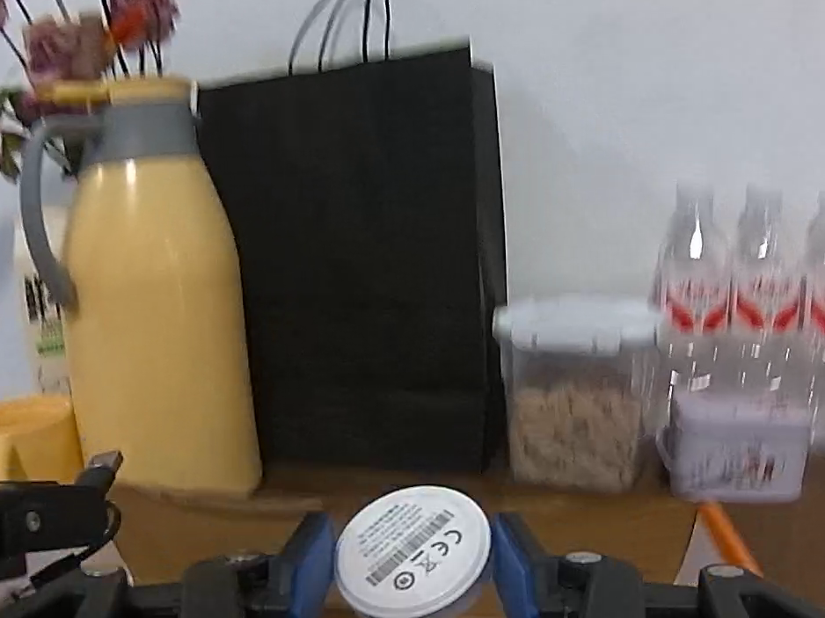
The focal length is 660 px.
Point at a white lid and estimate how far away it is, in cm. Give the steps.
Position in the image: (413, 550)
Edges: (340, 589), (485, 517)
Apparent span = sqrt((485 - 340)**2 + (589 - 517)**2) = 162 px
Real span ~ 3.5 cm
Distance from the camera = focal length * real span / apparent span = 660 * 3.5 / 162 = 14.3 cm
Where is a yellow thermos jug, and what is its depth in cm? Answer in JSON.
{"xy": [145, 276], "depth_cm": 39.8}
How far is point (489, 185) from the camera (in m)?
0.475
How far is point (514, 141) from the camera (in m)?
0.541
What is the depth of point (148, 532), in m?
0.329
